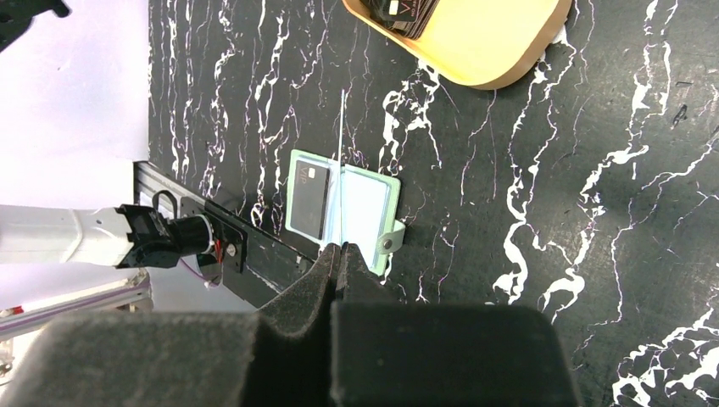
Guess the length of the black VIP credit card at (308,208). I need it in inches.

3.4 in

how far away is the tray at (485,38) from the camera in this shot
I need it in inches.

11.4 in

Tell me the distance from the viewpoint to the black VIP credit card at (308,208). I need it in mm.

436 mm

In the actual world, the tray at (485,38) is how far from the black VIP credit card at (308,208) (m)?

0.256 m

